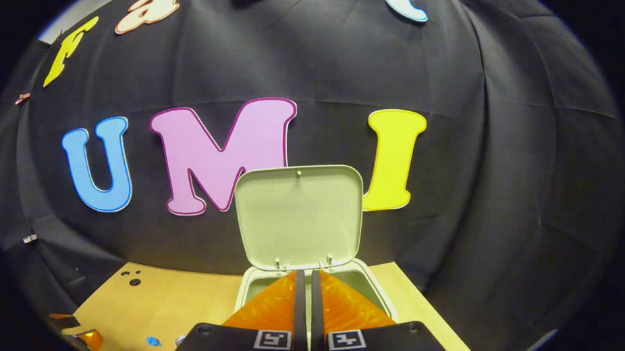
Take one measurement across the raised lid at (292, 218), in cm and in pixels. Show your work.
True size ≈ 18.1 cm
Opposite edges: (238, 222), (362, 213)
Size in pixels = √((362 - 238)² + (222 - 213)²) = 124 px
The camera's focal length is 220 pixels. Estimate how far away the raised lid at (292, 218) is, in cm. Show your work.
Depth = focal length · true size / size in pixels = 220 · 18.1 / 124 = 32.1 cm
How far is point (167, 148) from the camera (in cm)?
43.3
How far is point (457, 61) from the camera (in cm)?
43.1
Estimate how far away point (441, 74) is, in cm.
44.2
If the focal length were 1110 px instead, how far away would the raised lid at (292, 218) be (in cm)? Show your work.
Depth = focal length · true size / size in pixels = 1110 · 18.1 / 124 = 162.0 cm
